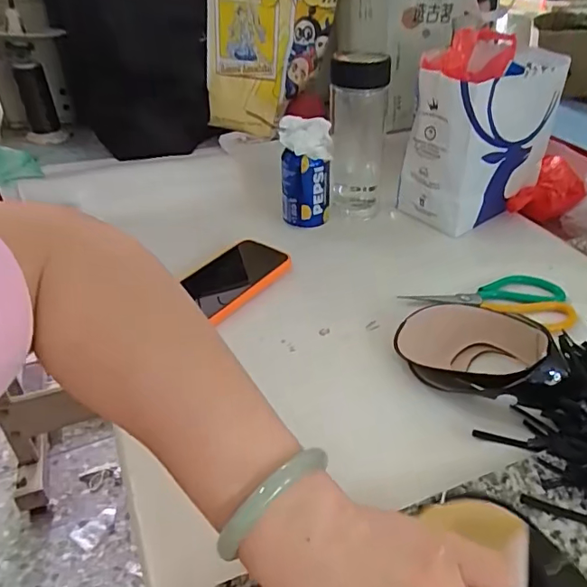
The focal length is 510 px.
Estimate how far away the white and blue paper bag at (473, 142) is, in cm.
72.5
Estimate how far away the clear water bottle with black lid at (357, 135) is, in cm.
70.0
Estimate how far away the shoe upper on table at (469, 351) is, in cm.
49.1
